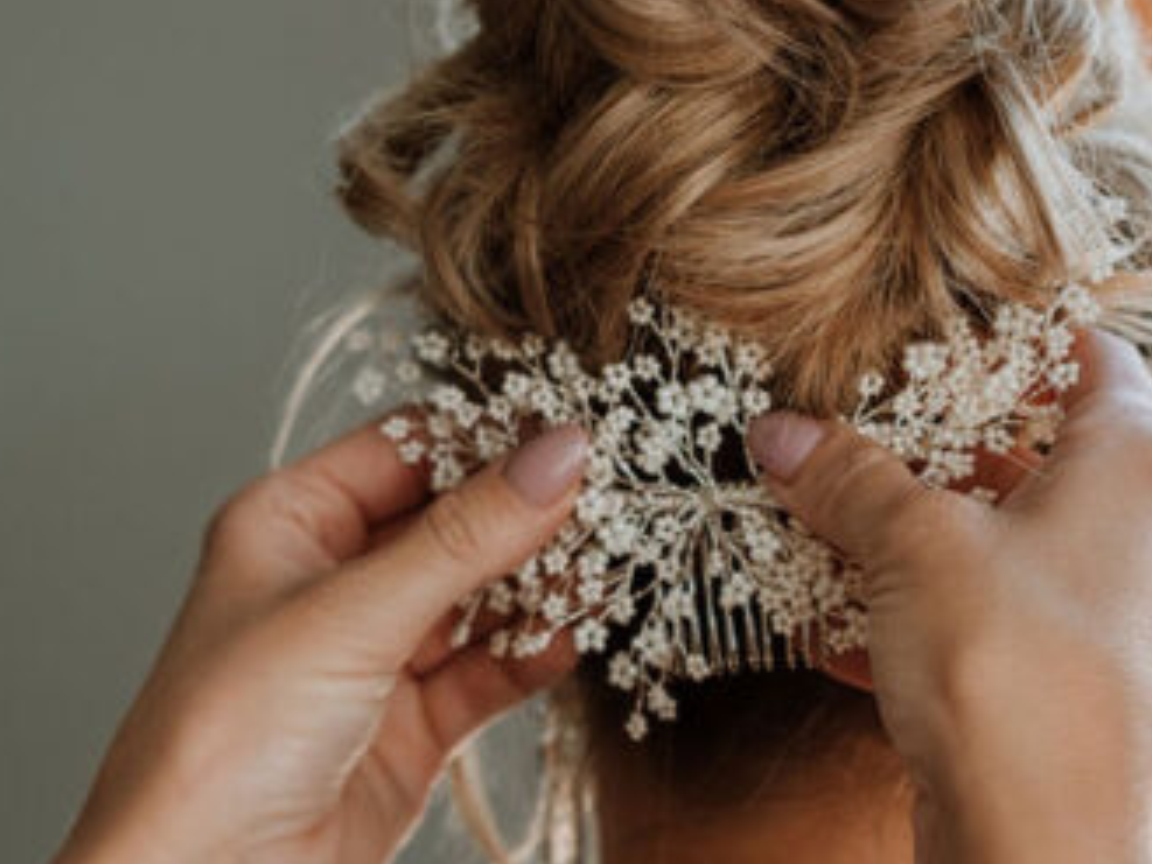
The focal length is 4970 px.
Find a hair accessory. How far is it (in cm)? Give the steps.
Position in the image: (695, 484)
Opposite edges: (428, 484), (1062, 418)
Size in the image = √((1062 − 428)² + (484 − 418)²) = 637 px
Physical size ≈ 14.4 cm
Depth = focal length × physical size / size in the image = 4970 × 14.4 / 637 = 112.4 cm
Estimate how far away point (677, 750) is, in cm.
115.7
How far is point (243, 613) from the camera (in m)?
1.15
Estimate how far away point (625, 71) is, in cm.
111.8
